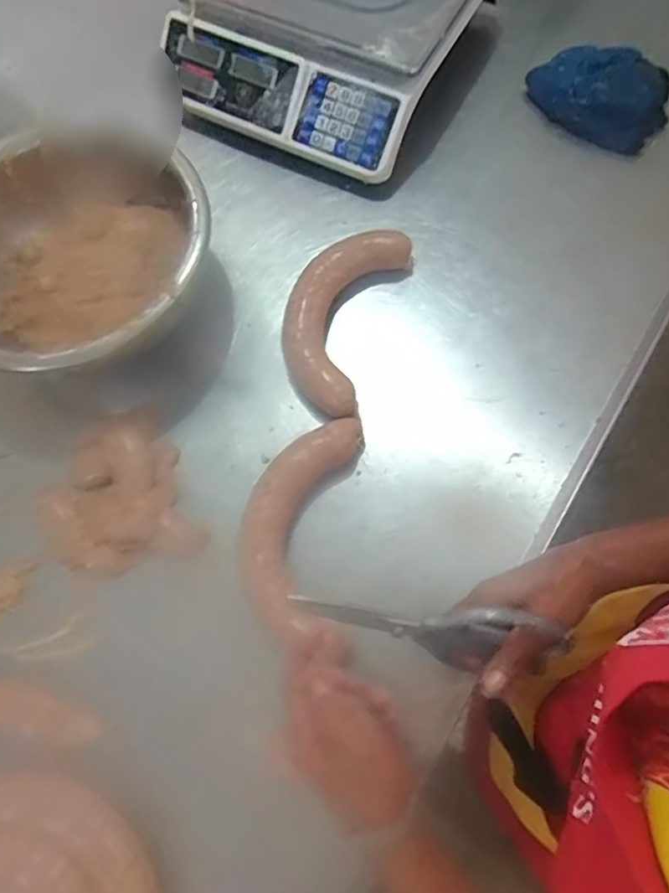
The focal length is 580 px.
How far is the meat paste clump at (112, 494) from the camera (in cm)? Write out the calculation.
Endpoints: (90, 432), (136, 564)
Physical span: about 13.9 cm
Span in pixels = sqrt((136 - 90)^2 + (564 - 432)^2) = 140 px
Distance = focal length * physical span / span in pixels = 580 * 13.9 / 140 = 57.6 cm
